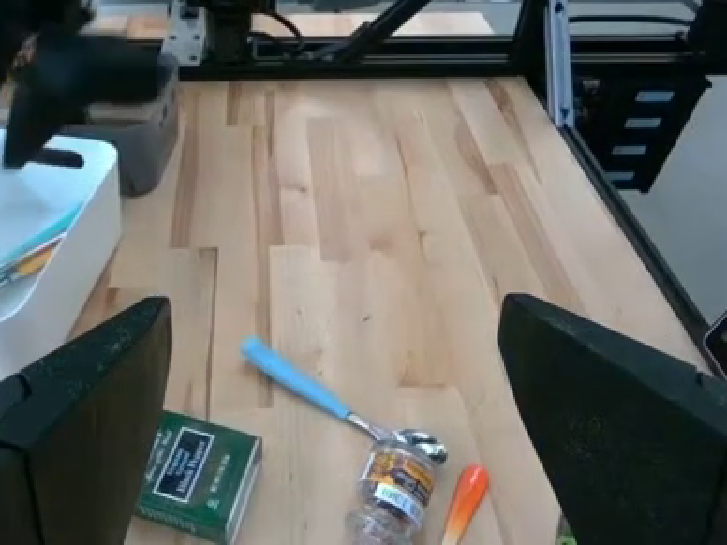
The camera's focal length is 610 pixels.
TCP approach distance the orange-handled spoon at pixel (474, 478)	196 millimetres
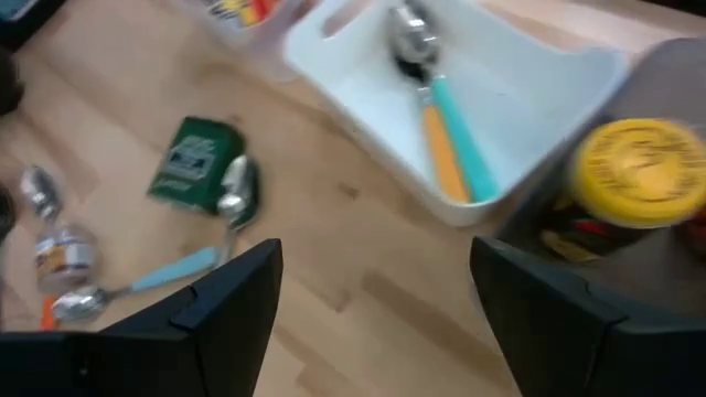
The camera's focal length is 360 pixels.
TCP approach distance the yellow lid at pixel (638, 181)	49 millimetres
